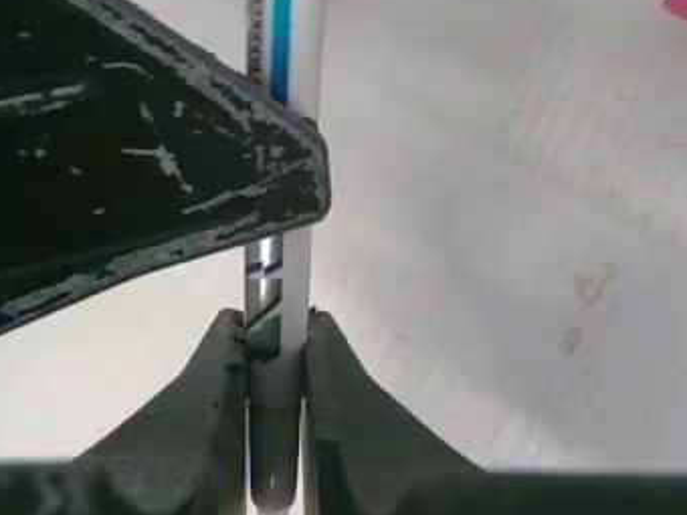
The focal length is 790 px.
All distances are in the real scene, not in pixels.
- distance from point (x=552, y=425) to point (x=186, y=217): 0.118 meters
- far object point (x=372, y=55) vs point (x=186, y=217): Point (x=372, y=55)
- shallower of point (x=245, y=204) and point (x=552, y=425): Point (x=245, y=204)
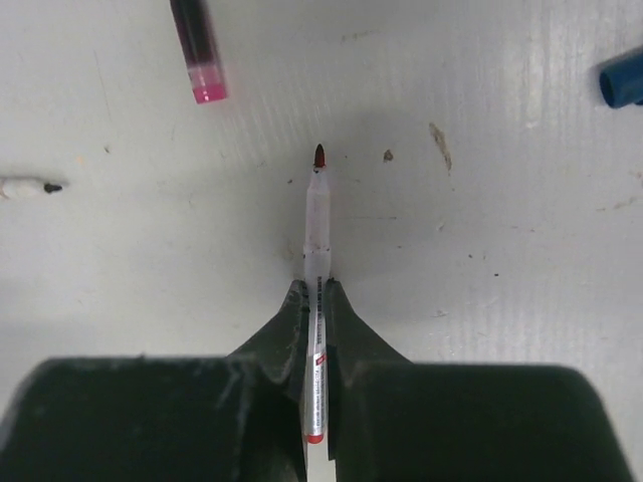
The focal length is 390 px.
- distance from point (x=229, y=140) to point (x=403, y=265): 0.076 meters
- far object point (x=86, y=186) vs point (x=455, y=16): Point (x=86, y=186)
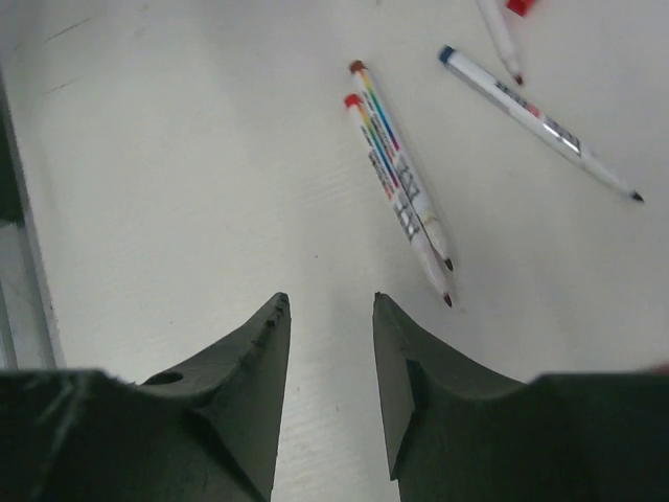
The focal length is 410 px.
- distance from point (x=429, y=304) to point (x=35, y=391): 0.210 meters
- far object point (x=433, y=163) vs point (x=452, y=383): Point (x=433, y=163)
